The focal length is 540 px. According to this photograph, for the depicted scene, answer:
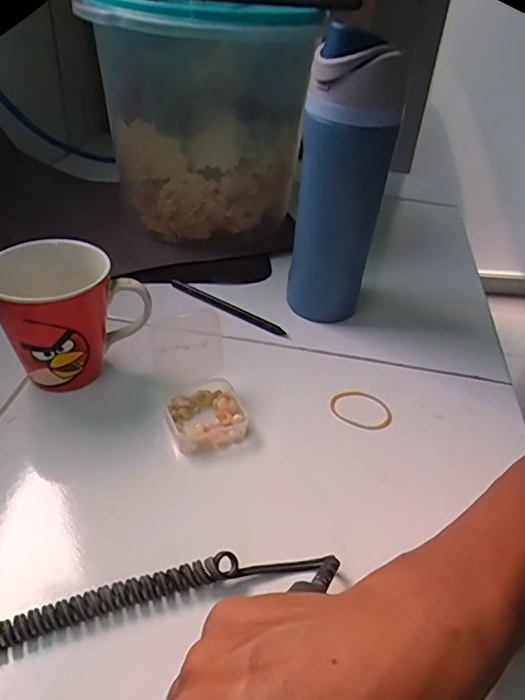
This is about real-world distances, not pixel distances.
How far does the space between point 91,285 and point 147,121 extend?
307 millimetres

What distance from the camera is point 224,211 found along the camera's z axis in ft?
1.98

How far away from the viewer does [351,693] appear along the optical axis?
0.20m

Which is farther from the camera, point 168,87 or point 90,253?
point 168,87

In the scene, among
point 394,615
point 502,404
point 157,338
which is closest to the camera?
point 394,615

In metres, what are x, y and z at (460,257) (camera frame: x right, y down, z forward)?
(0.251, -0.118, 0.689)

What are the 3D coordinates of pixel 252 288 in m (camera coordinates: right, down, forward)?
(-0.011, -0.066, 0.585)

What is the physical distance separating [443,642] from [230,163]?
0.49m

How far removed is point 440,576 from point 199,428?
0.21 meters

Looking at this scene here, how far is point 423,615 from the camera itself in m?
0.22

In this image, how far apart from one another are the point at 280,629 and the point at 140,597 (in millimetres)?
111

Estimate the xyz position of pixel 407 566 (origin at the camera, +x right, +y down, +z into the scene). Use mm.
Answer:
(65, 97, 245)

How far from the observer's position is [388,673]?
7.93 inches

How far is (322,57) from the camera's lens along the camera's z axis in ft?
1.35

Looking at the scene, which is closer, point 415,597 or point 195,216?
point 415,597

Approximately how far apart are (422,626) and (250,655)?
68 mm

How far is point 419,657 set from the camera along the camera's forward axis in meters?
0.21

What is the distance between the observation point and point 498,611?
0.729ft

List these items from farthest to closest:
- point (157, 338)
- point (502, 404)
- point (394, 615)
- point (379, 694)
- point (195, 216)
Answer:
point (195, 216) → point (157, 338) → point (502, 404) → point (394, 615) → point (379, 694)

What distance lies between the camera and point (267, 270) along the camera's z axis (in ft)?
1.98

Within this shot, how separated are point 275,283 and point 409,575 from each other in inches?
15.68

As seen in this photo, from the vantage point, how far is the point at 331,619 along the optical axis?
0.726 ft
